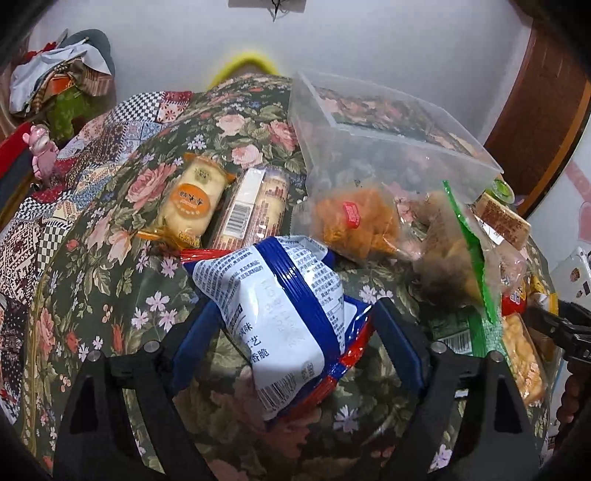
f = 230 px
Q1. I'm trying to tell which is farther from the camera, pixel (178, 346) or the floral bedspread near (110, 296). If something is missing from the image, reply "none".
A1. floral bedspread near (110, 296)

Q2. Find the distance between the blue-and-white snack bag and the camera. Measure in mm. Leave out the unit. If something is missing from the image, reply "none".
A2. 94

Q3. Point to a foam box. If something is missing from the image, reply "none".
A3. none

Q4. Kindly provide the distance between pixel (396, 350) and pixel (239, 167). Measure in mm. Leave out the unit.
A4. 203

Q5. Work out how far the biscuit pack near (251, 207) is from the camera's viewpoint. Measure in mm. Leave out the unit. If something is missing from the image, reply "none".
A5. 163

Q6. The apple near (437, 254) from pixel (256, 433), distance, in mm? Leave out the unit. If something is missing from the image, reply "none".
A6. none

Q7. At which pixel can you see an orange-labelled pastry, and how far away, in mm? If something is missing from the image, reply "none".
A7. (192, 200), 152 millimetres

